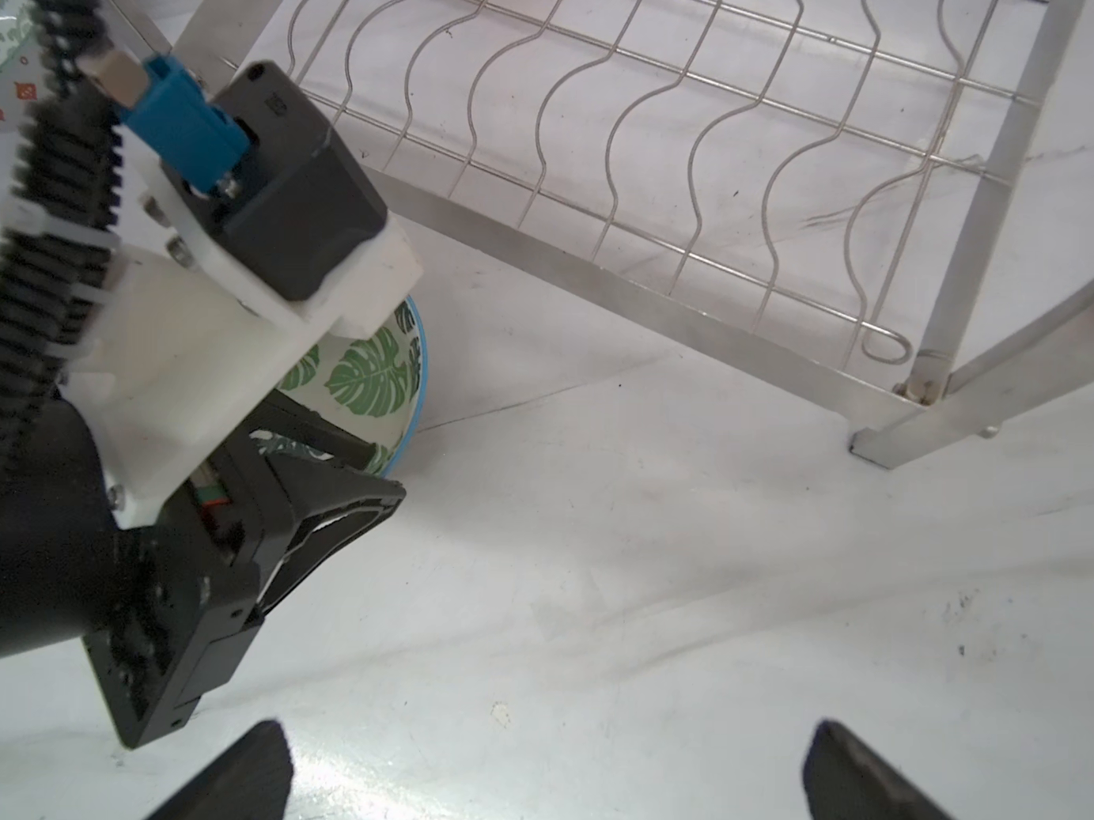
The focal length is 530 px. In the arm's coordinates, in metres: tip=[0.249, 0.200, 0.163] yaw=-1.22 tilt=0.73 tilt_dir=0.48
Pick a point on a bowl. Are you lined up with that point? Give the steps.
Bowl: pixel (359, 380)
Going straight down, the gripper lands at: (577, 659)
Offset right in the image ≈ -0.108 m
Offset up in the image ≈ 0.128 m
Image right, in the arm's axes = (cos(yaw), sin(yaw)) = (cos(-1.22), sin(-1.22)) = (0.344, -0.939)
Image up, in the arm's axes = (-sin(yaw), cos(yaw)) = (0.939, 0.344)
Move = offset right * image right + offset up * image up = -0.108 * (0.344, -0.939) + 0.128 * (0.939, 0.344) = (0.083, 0.145) m
Goal = tip + move = (0.249, 0.200) + (0.083, 0.145) = (0.332, 0.345) m
Distance to move = sqrt(0.083^2 + 0.145^2) = 0.167 m
Lined up (within 0.02 m)? 0.167 >= 0.02, so no
